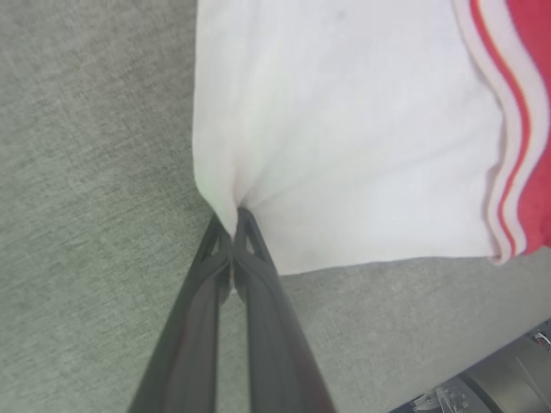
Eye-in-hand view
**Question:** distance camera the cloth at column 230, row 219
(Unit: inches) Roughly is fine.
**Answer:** Around 4in.

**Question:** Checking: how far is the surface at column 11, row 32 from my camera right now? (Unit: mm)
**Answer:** Around 67mm.

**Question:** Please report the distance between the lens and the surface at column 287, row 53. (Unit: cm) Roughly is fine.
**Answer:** Around 9cm.

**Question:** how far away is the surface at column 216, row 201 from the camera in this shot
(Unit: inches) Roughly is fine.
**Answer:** Around 4in.

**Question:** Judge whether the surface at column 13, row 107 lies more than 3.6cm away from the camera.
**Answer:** Yes.

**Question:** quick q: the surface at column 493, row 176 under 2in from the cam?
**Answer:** No.

